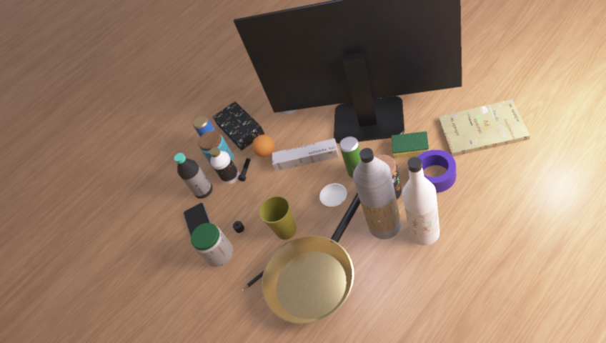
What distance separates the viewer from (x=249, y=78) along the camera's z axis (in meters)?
1.852

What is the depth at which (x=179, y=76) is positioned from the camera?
1.979 meters

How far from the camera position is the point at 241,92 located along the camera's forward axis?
181.5cm

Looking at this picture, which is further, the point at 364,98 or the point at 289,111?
the point at 289,111

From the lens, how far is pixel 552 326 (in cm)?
106.9

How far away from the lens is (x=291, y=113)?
66.07 inches

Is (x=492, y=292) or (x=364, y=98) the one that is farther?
(x=364, y=98)

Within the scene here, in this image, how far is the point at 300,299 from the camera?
4.123 ft

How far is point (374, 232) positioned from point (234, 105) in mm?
714

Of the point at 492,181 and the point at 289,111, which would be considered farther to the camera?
the point at 289,111

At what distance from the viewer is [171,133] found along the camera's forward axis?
178.0 centimetres

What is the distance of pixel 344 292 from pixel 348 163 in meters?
0.360

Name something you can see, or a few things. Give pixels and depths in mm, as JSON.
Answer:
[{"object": "bolt", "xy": [244, 170], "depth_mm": 1554}, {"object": "can", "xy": [350, 153], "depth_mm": 1351}, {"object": "bottle", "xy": [377, 195], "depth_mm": 1143}, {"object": "box", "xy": [238, 125], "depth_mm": 1650}]

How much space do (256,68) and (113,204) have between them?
677mm

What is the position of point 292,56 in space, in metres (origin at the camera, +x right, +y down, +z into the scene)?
(-0.029, -0.321, 1.374)

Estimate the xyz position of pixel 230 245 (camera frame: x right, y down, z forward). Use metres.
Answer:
(-0.204, 0.208, 1.386)

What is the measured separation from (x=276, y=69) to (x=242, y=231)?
18.77 inches

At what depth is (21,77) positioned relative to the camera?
2299mm
